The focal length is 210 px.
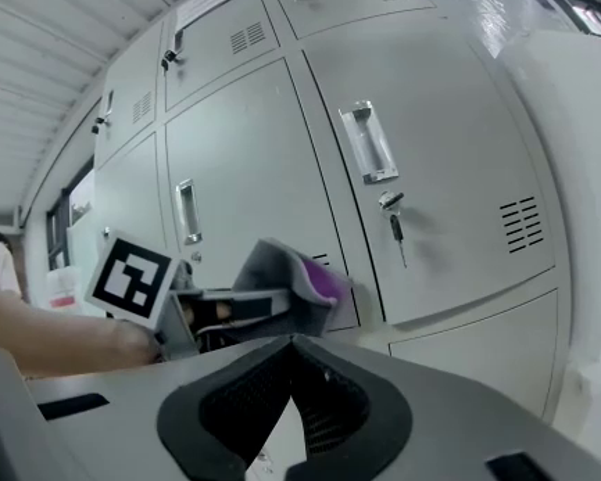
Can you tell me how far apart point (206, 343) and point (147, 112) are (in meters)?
0.489

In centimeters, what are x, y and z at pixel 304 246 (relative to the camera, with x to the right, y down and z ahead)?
(0.5, 0.7, 26.7)

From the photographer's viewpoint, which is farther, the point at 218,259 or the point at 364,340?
the point at 218,259

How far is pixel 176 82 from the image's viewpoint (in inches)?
13.09

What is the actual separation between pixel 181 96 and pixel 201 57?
96 millimetres

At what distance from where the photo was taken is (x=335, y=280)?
8.95 inches

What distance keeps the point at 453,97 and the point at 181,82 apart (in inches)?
18.96

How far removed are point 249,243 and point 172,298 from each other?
0.500ft

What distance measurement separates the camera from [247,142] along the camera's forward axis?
0.287 meters

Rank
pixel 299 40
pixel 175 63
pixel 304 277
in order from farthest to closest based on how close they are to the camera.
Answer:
1. pixel 175 63
2. pixel 299 40
3. pixel 304 277

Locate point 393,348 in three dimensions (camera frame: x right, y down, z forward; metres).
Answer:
(0.118, 0.136, 0.238)

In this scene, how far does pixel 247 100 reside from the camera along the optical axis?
0.945 ft

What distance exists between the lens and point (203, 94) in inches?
12.27

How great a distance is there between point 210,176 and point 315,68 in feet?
0.762

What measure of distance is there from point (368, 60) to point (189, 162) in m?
0.325

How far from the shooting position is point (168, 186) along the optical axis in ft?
1.083

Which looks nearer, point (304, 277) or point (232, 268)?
point (304, 277)

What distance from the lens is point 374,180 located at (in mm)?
228

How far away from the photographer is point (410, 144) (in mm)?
226

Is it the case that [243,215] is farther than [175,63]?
No

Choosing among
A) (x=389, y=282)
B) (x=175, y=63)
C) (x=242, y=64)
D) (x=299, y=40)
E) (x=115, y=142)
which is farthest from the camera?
(x=115, y=142)

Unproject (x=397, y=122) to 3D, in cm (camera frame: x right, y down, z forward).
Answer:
(12.2, -14.5, 22.9)

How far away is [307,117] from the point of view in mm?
264
